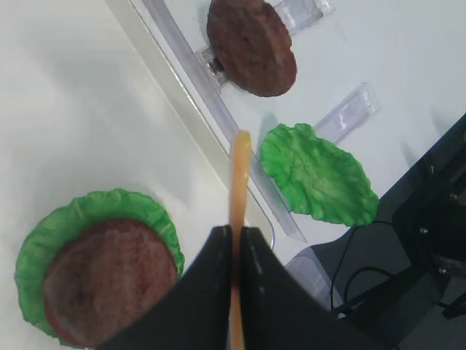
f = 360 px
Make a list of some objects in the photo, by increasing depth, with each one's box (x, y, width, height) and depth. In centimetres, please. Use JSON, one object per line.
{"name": "brown meat patty", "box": [43, 219, 134, 128], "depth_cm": 25.2}
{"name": "green lettuce leaf", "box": [15, 189, 169, 149], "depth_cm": 25.6}
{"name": "brown meat patty", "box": [207, 0, 90, 97], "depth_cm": 26.4}
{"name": "green lettuce leaf", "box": [261, 124, 118, 102], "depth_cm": 32.2}
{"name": "clear plastic strip", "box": [315, 82, 65, 62], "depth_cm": 40.8}

